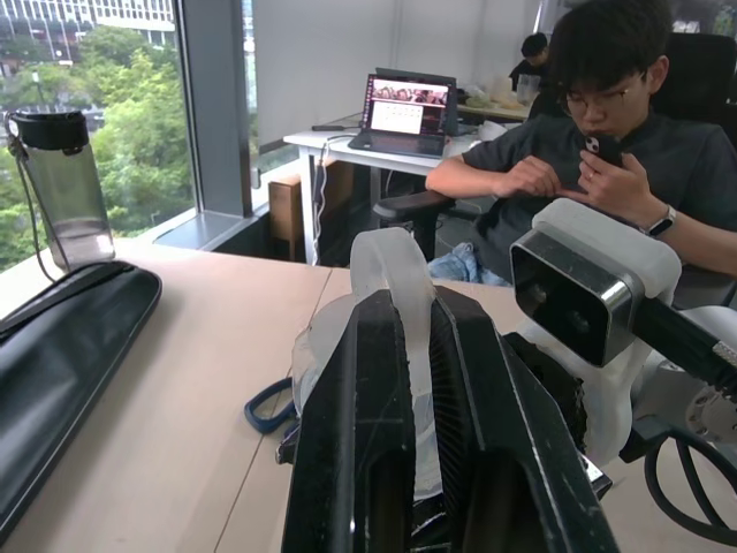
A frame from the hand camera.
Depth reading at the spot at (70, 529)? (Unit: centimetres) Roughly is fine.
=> 28 centimetres
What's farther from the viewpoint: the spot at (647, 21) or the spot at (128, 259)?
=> the spot at (647, 21)
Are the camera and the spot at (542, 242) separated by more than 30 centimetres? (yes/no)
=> no
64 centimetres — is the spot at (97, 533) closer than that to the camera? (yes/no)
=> yes
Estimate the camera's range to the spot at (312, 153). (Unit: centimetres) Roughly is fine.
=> 128 centimetres
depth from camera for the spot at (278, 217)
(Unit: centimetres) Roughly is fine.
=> 143 centimetres
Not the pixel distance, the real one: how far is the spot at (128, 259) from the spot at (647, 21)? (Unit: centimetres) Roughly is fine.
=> 89 centimetres
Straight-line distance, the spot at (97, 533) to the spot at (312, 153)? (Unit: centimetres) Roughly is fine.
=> 113 centimetres
